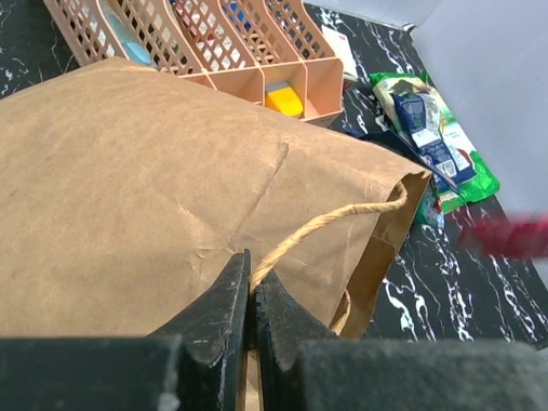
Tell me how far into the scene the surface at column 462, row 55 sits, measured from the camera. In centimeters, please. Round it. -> Depth: 94 cm.
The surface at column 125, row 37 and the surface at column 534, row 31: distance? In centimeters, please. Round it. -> roughly 76 cm
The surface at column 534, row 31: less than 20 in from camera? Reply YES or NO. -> NO
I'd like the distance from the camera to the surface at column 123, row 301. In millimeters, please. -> About 161 mm.
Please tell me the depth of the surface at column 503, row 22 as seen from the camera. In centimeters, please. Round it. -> I'd estimate 87 cm.
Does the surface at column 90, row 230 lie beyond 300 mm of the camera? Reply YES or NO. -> NO
